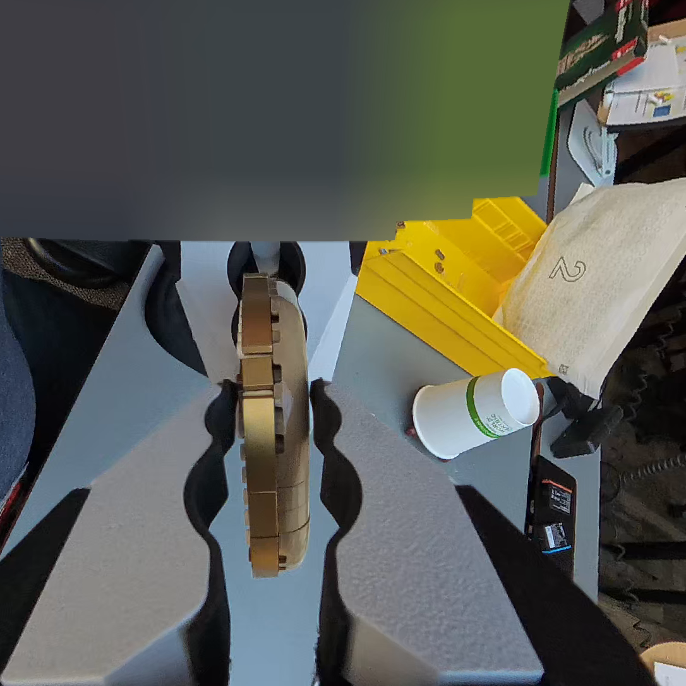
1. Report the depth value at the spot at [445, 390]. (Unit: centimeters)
59 centimetres
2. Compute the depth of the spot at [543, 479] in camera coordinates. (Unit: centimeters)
74 centimetres
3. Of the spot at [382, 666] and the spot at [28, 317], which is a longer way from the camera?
The spot at [28, 317]
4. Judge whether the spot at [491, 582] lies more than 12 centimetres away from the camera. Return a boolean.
False
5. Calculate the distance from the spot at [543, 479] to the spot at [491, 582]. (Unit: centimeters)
73 centimetres
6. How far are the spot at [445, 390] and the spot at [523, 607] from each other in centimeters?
53 centimetres
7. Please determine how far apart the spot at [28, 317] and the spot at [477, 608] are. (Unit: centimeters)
51 centimetres
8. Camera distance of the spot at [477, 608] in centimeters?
7 centimetres
